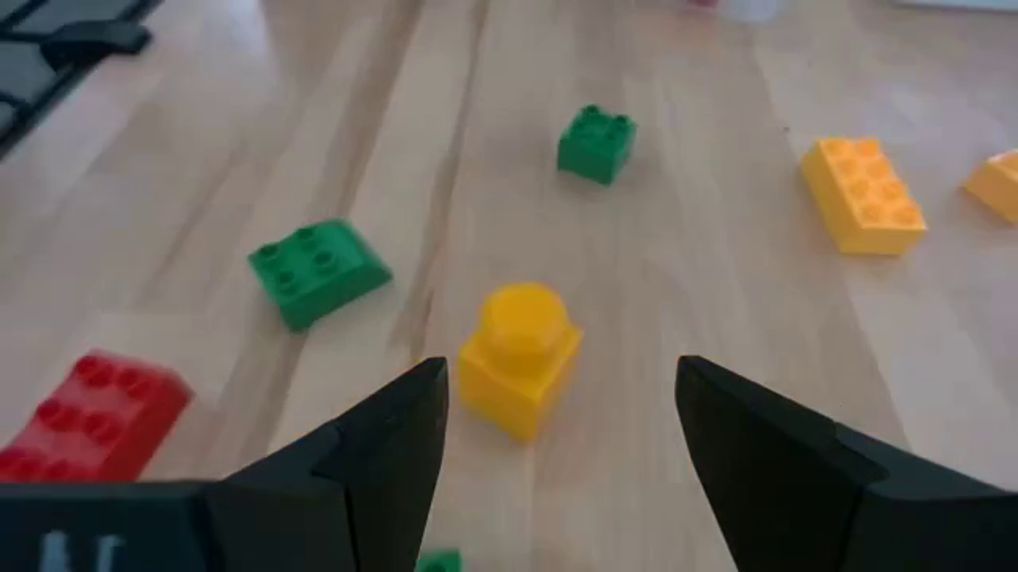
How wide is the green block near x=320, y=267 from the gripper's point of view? ~4.0 cm
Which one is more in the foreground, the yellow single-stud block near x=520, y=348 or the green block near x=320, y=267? The yellow single-stud block
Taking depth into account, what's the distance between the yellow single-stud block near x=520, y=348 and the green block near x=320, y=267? ~9.3 cm
